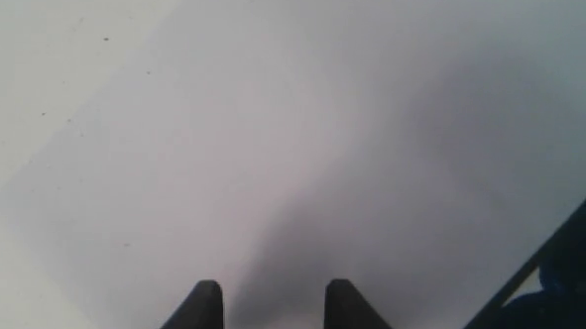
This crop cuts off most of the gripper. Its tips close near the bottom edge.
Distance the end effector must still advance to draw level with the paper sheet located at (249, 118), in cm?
Approximately 3.4 cm.

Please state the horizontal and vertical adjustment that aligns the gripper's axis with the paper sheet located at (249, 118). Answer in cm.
Left: 0.7 cm, up: 4.2 cm.

